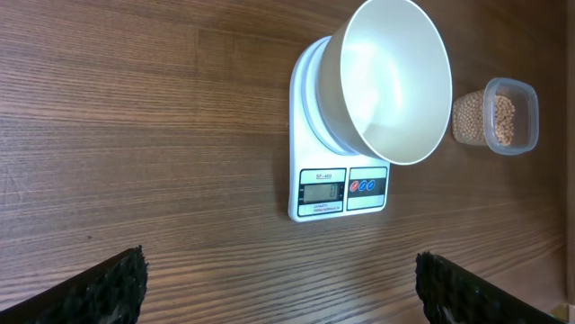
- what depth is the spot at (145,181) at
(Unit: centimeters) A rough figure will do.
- It's about 26 cm away.
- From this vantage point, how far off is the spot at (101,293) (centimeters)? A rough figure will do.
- Its depth is about 7 cm.
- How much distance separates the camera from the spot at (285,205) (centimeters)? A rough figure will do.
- It's roughly 34 cm from the lens.
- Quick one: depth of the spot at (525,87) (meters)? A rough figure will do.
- It's 0.49 m away.
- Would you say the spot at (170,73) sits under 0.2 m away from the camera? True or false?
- False
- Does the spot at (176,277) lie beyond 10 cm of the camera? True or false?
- True
